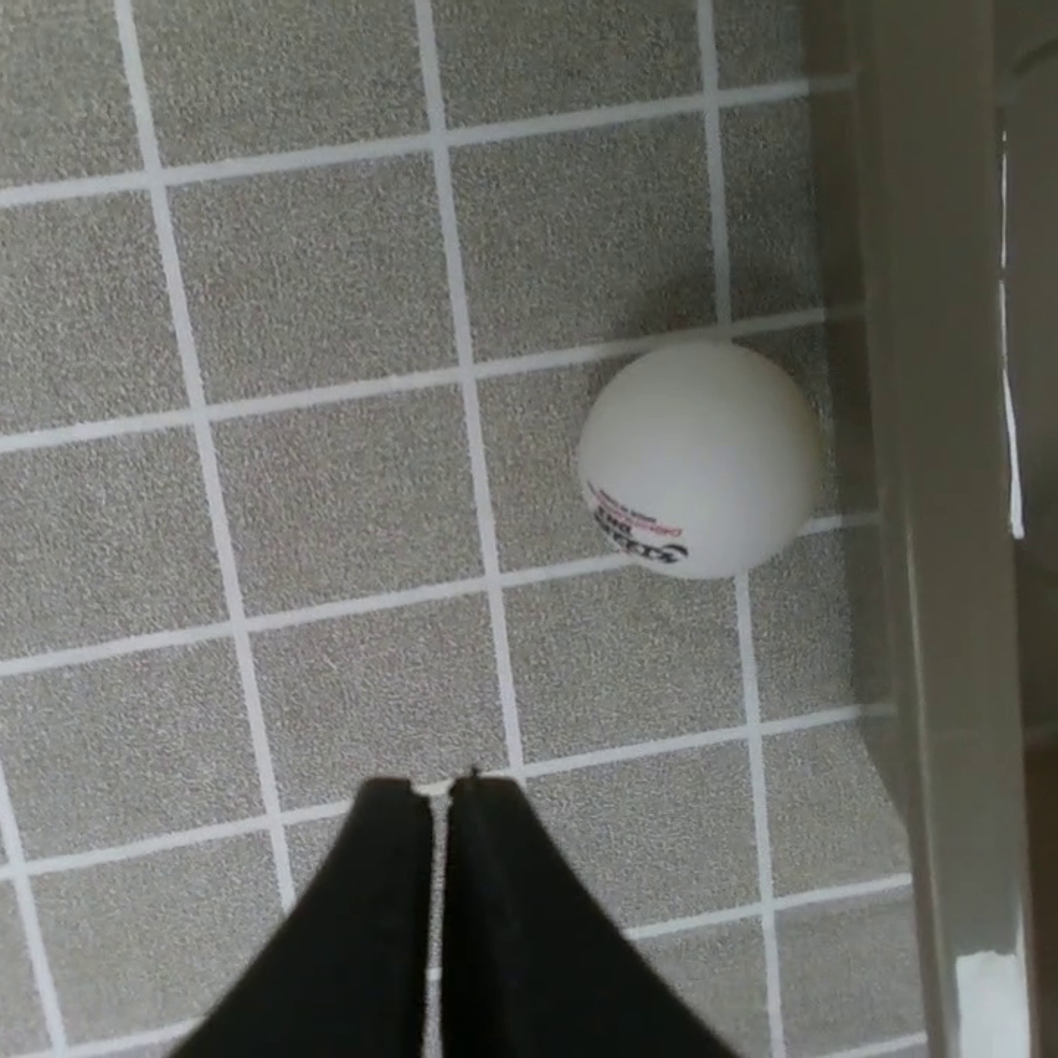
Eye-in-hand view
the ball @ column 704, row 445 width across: 3.8 centimeters
